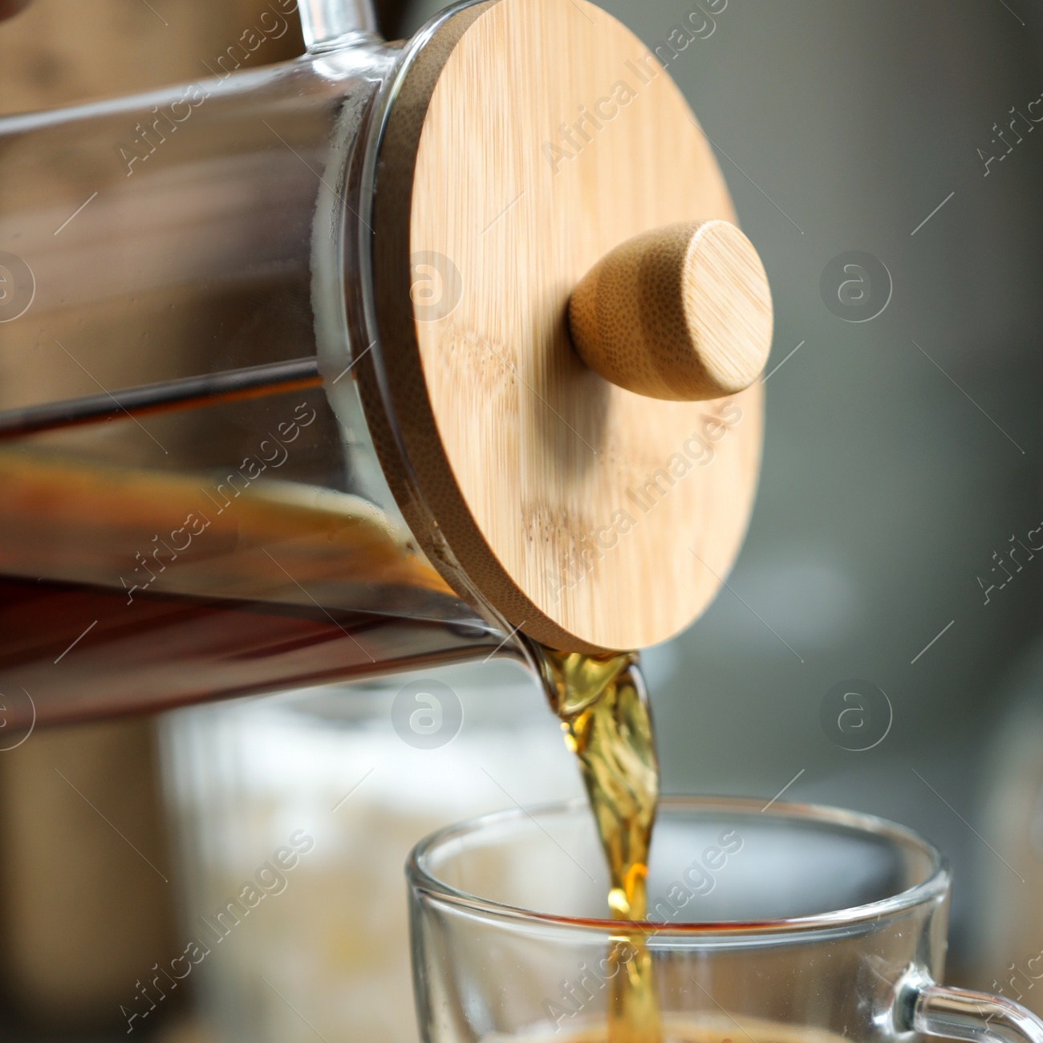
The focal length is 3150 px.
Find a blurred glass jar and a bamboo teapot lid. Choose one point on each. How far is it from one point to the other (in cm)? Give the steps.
Blurred glass jar: pixel (335, 883), depth ~ 63.8 cm
Bamboo teapot lid: pixel (565, 329), depth ~ 45.7 cm
Gap across the image ~ 9.3 cm
Depth gap = 63.8 - 45.7 = 18.1 cm
Total distance = sqrt(gap across the image**2 + depth gap**2) = sqrt(9.3**2 + 18.1**2) = 20.3 cm
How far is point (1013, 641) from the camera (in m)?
0.859
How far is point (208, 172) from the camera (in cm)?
46.2
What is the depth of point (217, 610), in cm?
48.0
